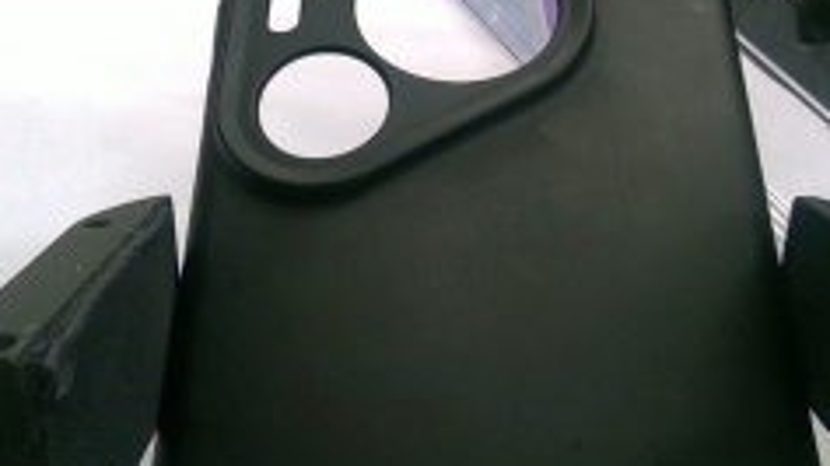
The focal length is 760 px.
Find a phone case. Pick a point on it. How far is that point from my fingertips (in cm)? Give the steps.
Where the fingertips would meet: at (467, 245), depth ≈ 11.2 cm
Phone case: at (485, 460), depth ≈ 7.6 cm
Forward = object depth − fingertip depth = 7.6 − 11.2 = -3.6 cm
Right of the fingertips ≈ -0.1 cm
Down from the fingertips ≈ 2.1 cm
Straight-line distance = √(forward² + right² + down²) = √((-3.6)² + (-0.1)² + 2.1²) = 4.2 cm
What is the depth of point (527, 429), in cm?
7.7
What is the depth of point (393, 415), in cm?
7.8
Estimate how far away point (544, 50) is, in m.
0.10
